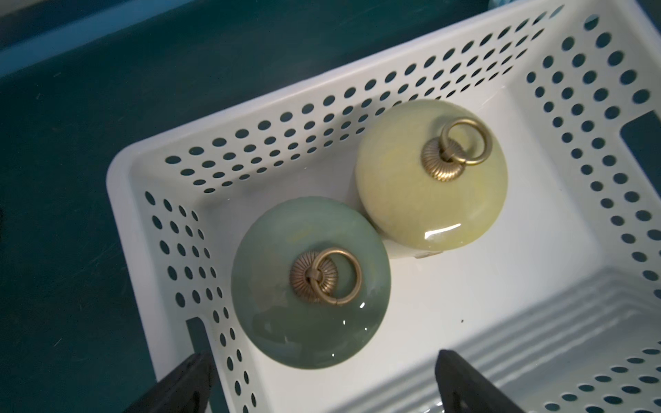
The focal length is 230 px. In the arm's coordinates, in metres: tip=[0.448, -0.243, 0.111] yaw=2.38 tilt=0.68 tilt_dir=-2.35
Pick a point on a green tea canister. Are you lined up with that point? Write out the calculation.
Green tea canister: pixel (311, 285)
Spot straight below the gripper: (326, 347)
Error right in the image ≈ -0.007 m
Error up in the image ≈ 0.026 m
Image right, in the arm's axes = (cos(yaw), sin(yaw)) = (cos(2.38), sin(2.38)) = (-0.724, 0.690)
Image up, in the arm's axes = (-sin(yaw), cos(yaw)) = (-0.690, -0.724)
Move = error right · image right + error up · image up = -0.007 · (-0.724, 0.690) + 0.026 · (-0.690, -0.724) = (-0.013, -0.024) m
Target = tip + move = (0.448, -0.243) + (-0.013, -0.024) = (0.435, -0.267) m
Length of the move = √((-0.013)² + (-0.024)²) = 0.027 m
Lined up (within 0.02 m)? 0.027 ≥ 0.02, so no
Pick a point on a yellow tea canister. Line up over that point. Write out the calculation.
Yellow tea canister: pixel (429, 176)
Spot straight below the gripper: (326, 347)
Error right in the image ≈ 0.050 m
Error up in the image ≈ 0.074 m
Image right, in the arm's axes = (cos(yaw), sin(yaw)) = (cos(2.38), sin(2.38)) = (-0.724, 0.690)
Image up, in the arm's axes = (-sin(yaw), cos(yaw)) = (-0.690, -0.724)
Move = error right · image right + error up · image up = 0.050 · (-0.724, 0.690) + 0.074 · (-0.690, -0.724) = (-0.087, -0.019) m
Target = tip + move = (0.448, -0.243) + (-0.087, -0.019) = (0.361, -0.262) m
Length of the move = √((-0.087)² + (-0.019)²) = 0.089 m
Lined up already (within 0.02 m)? 0.089 ≥ 0.02, so no
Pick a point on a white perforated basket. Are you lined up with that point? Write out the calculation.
White perforated basket: pixel (118, 171)
Spot straight below the gripper: (326, 347)
Error right in the image ≈ -0.110 m
Error up in the image ≈ 0.082 m
Image right, in the arm's axes = (cos(yaw), sin(yaw)) = (cos(2.38), sin(2.38)) = (-0.724, 0.690)
Image up, in the arm's axes = (-sin(yaw), cos(yaw)) = (-0.690, -0.724)
Move = error right · image right + error up · image up = -0.110 · (-0.724, 0.690) + 0.082 · (-0.690, -0.724) = (0.023, -0.135) m
Target = tip + move = (0.448, -0.243) + (0.023, -0.135) = (0.471, -0.378) m
Length of the move = √(0.023² + (-0.135)²) = 0.137 m
Lined up (within 0.02 m)? 0.137 ≥ 0.02, so no
